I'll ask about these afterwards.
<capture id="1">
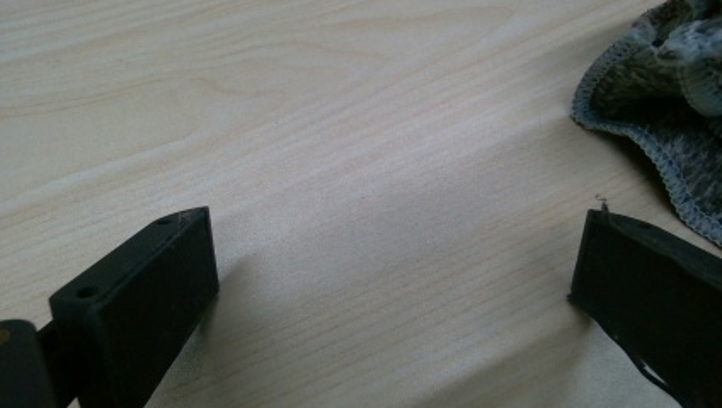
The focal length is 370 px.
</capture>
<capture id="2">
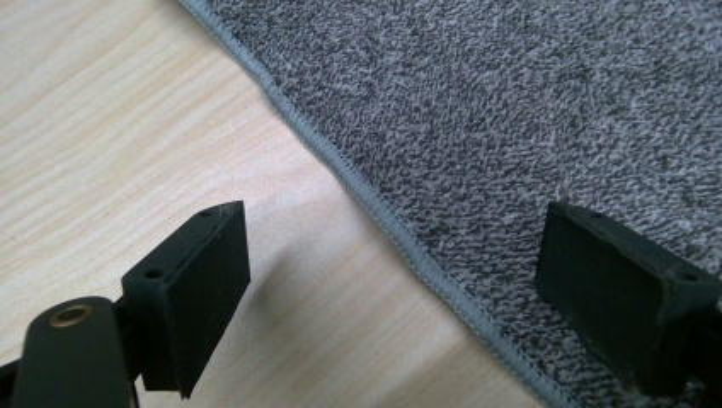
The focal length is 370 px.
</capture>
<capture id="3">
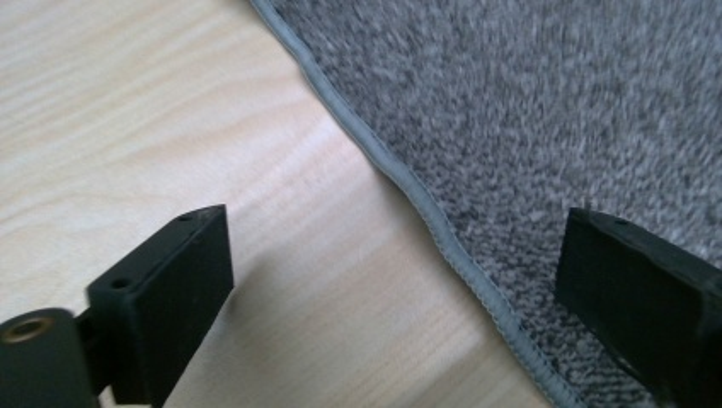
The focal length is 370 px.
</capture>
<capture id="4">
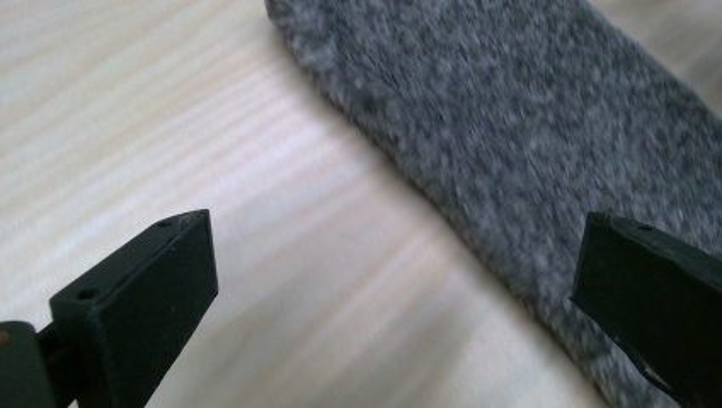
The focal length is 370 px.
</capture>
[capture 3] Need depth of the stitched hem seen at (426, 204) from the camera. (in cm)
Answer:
11.1
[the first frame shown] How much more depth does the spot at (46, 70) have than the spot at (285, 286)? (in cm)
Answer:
3.6
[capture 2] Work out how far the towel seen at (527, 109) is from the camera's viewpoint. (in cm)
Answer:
10.6
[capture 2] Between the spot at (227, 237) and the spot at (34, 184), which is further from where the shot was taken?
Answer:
spot at (34, 184)
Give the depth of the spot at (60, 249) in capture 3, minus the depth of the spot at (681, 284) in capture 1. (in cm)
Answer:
4.8
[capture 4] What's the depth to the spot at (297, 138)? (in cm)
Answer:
14.5
